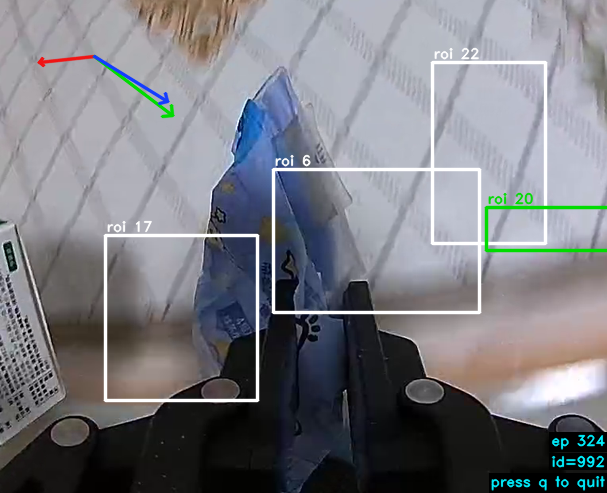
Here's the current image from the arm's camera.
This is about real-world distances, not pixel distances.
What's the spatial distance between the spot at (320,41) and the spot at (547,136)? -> roughly 181 mm
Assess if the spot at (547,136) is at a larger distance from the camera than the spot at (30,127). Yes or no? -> no
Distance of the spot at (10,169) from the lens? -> roughly 421 mm
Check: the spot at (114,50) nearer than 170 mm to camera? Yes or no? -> no
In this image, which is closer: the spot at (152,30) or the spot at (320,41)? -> the spot at (320,41)
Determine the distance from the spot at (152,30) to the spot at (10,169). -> roughly 197 mm
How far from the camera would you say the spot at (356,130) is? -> roughly 327 mm
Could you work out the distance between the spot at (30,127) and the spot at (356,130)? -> roughly 325 mm
